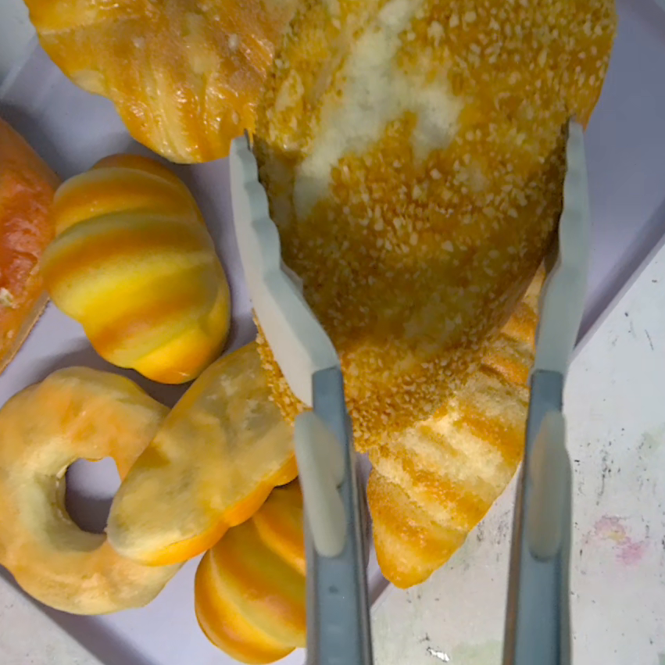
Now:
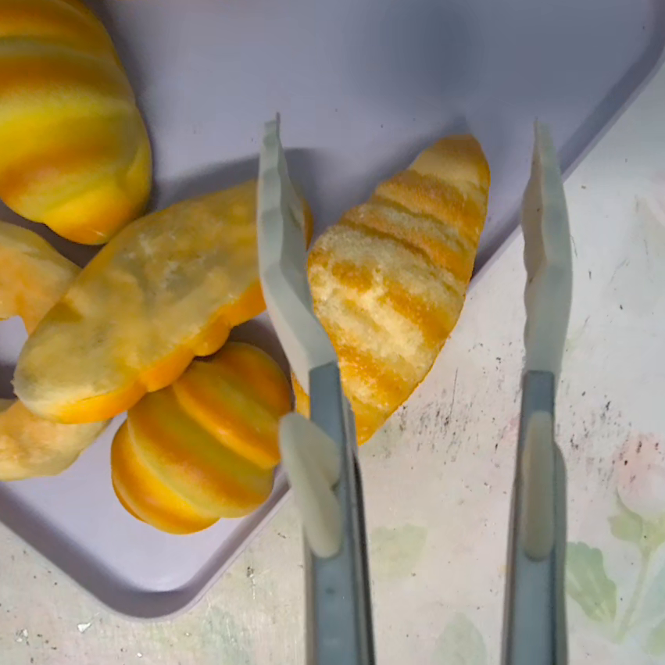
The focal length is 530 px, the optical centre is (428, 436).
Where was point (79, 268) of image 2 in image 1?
[166, 409]
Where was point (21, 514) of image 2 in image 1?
[109, 644]
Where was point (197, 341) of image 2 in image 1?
[276, 476]
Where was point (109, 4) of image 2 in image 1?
[193, 168]
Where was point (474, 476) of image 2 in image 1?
hidden
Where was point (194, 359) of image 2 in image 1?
[273, 490]
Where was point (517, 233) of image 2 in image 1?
[589, 333]
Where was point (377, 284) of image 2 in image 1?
[452, 409]
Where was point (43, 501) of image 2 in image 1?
[129, 629]
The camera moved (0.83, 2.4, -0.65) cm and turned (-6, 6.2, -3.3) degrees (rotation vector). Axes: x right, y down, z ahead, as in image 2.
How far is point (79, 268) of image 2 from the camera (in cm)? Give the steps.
Same point in image 1: (166, 409)
Lens distortion: small, but non-square pixels can throw off triangulation
Depth by eye ≈ 23.0 cm
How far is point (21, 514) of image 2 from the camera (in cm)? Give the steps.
Same point in image 1: (109, 644)
Lens distortion: small, but non-square pixels can throw off triangulation
Depth by eye ≈ 25.9 cm
